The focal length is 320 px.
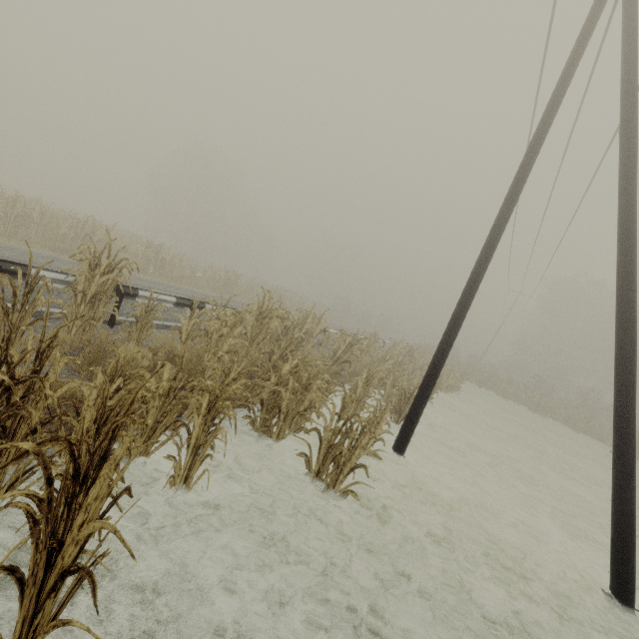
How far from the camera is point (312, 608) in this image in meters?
3.18

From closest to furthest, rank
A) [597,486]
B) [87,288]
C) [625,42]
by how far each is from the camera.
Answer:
[87,288] < [625,42] < [597,486]

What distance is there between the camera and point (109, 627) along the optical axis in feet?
7.89

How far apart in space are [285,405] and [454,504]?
429 cm

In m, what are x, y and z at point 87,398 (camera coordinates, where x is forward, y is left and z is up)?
(3.23, 2.34, -0.80)

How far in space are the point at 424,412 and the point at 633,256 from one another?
1029 cm

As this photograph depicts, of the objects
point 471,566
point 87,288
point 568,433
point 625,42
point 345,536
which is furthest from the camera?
point 568,433

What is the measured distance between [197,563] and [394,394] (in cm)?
681

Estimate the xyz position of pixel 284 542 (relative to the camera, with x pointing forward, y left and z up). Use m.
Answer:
(3.84, 0.43, -2.68)

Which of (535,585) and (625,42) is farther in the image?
(625,42)

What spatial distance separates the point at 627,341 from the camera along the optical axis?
509 centimetres

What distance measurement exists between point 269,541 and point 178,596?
118 centimetres

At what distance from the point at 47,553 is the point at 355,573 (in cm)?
332

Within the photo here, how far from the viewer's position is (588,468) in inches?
619

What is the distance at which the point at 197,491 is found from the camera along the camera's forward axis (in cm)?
408

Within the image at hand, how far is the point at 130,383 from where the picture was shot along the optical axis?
3561 millimetres

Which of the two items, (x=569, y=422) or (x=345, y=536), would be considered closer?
(x=345, y=536)

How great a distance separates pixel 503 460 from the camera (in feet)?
37.8

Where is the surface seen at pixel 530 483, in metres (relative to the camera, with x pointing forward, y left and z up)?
(10.17, -6.72, -5.23)

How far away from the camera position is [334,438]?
4.77m

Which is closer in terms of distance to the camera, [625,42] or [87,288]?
[87,288]
